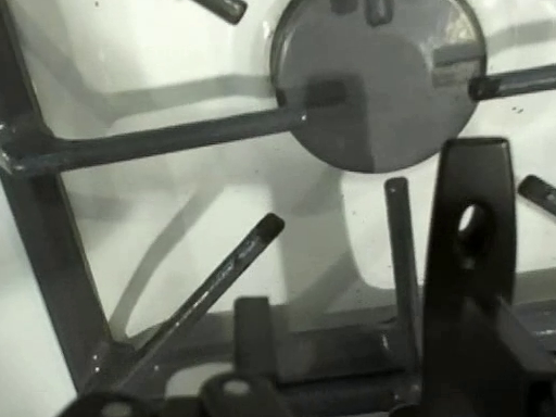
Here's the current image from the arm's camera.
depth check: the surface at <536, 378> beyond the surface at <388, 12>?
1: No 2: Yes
1: No
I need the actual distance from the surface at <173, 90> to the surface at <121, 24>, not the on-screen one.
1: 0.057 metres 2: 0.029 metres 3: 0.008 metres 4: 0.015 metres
2: 0.029 metres
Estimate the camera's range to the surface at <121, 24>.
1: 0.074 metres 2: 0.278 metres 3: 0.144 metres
2: 0.278 metres
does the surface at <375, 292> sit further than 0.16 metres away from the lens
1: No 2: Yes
2: Yes
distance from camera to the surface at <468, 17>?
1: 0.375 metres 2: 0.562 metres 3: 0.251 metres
3: 0.251 metres
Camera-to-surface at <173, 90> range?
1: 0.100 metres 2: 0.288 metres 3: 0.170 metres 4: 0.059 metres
2: 0.288 metres
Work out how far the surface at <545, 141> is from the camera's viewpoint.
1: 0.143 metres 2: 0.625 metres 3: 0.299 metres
3: 0.299 metres
